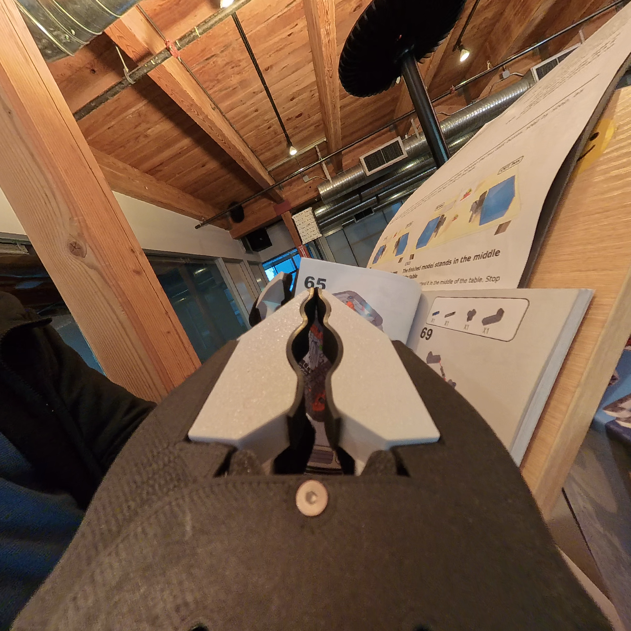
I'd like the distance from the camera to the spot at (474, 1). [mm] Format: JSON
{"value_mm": 2820}
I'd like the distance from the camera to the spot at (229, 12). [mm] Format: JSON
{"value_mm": 1536}
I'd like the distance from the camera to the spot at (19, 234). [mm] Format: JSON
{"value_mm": 1724}
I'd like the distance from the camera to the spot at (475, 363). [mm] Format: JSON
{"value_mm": 118}
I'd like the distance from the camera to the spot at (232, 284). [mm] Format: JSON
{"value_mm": 4652}
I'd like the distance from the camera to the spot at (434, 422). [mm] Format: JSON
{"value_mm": 68}
